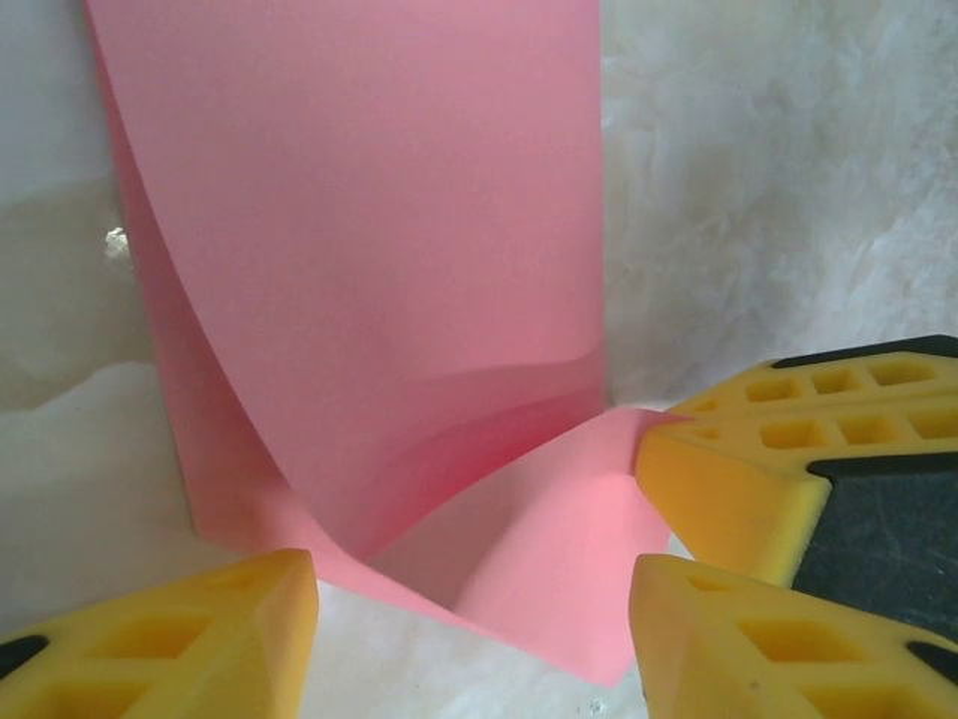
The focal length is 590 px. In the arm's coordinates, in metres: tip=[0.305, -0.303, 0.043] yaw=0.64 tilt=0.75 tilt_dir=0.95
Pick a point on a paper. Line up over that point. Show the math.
Paper: pixel (361, 187)
Where the gripper would land: (381, 517)
Offset right in the image ≈ -0.002 m
Offset up in the image ≈ 0.060 m
Image right, in the arm's axes = (cos(yaw), sin(yaw)) = (cos(0.64), sin(0.64)) = (0.802, 0.597)
Image up, in the arm's axes = (-sin(yaw), cos(yaw)) = (-0.597, 0.802)
Move = offset right × image right + offset up × image up = -0.002 × (0.802, 0.597) + 0.060 × (-0.597, 0.802) = (-0.037, 0.047) m
Target = tip + move = (0.305, -0.303) + (-0.037, 0.047) = (0.268, -0.256) m
Length of the move = √((-0.037)² + 0.047²) = 0.060 m
Lined up already (within 0.02 m)? 0.060 ≥ 0.02, so no
